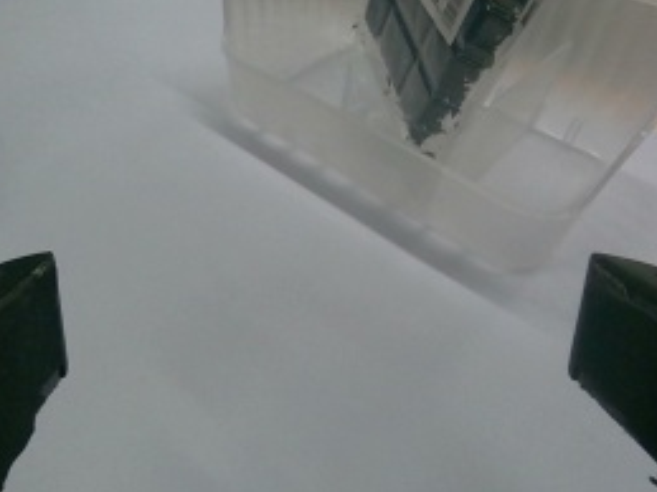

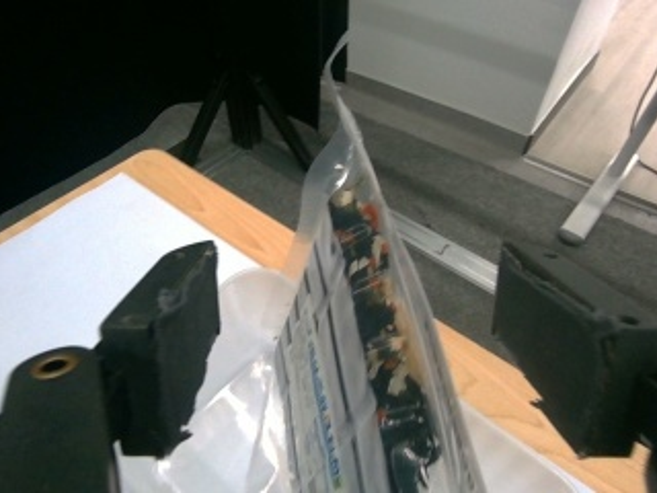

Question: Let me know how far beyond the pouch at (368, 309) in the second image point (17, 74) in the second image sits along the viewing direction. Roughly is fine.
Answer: 35 inches

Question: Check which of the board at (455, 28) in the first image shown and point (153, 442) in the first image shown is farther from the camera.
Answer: the board at (455, 28) in the first image shown

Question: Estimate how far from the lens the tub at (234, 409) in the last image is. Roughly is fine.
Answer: 13 inches

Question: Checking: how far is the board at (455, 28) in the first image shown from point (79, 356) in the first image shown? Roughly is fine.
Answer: 9 inches

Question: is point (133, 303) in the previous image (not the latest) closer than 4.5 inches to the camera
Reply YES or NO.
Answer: NO

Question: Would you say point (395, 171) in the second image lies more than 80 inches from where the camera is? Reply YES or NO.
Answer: NO

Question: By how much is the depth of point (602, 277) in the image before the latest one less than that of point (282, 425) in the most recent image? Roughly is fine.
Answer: 9 inches

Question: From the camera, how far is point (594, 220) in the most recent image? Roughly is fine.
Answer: 52 inches

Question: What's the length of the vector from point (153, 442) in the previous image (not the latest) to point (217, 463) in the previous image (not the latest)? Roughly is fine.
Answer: 1 inch

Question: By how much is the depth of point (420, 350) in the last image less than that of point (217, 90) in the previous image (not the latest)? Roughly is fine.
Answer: 10 inches

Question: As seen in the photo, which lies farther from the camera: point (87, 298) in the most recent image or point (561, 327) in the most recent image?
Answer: point (87, 298) in the most recent image

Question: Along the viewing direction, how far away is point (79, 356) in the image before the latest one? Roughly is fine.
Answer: 10 inches

